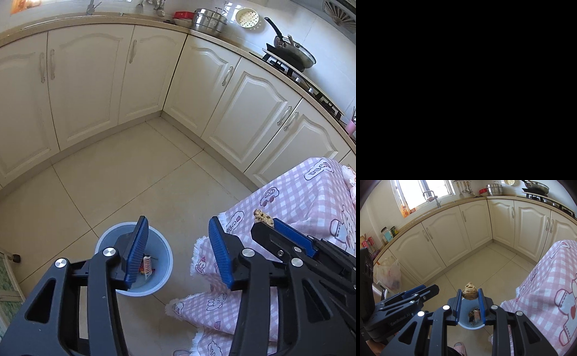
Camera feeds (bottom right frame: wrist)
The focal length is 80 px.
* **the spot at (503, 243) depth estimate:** 1149 mm
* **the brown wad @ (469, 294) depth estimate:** 118 mm
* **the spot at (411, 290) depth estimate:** 134 mm
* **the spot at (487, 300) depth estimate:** 95 mm
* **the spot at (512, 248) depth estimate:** 1054 mm
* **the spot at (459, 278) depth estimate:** 1023 mm
